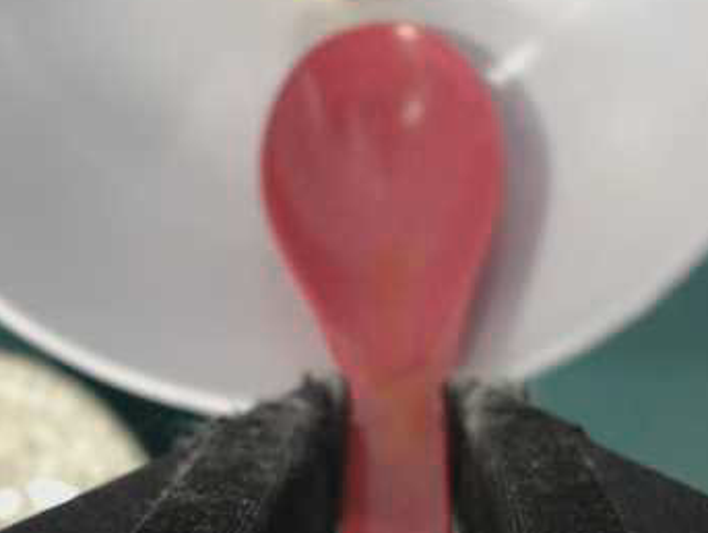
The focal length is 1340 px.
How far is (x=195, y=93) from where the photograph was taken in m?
0.238

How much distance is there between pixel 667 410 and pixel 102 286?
109 millimetres

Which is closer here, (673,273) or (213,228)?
(673,273)

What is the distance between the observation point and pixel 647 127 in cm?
20.0

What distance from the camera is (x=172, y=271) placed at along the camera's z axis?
218mm

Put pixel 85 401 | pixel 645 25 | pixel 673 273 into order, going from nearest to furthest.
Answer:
pixel 673 273, pixel 645 25, pixel 85 401

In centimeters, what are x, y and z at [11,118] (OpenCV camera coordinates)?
(-5.4, -2.3, 21.7)

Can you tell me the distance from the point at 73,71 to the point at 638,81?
9.2 cm

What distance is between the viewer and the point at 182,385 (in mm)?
199

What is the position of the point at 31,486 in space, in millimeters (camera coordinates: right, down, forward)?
(-62, 42, 259)

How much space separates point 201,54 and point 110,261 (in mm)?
45

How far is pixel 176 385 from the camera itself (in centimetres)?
19.9

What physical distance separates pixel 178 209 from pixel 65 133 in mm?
22

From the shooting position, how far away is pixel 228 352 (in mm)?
206

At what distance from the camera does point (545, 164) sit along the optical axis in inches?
8.29

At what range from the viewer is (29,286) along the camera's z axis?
20.6 centimetres

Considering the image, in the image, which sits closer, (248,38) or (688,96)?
(688,96)

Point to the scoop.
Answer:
(382, 209)
